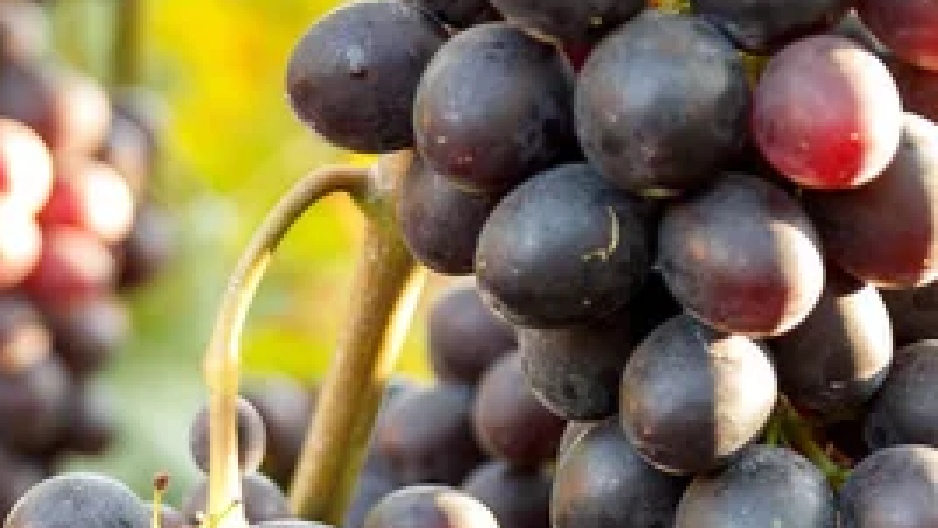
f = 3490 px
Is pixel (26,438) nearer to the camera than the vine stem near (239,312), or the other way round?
vine stem near (239,312)
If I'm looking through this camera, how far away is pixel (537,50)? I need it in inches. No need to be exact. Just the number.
21
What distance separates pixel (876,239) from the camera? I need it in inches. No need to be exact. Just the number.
21
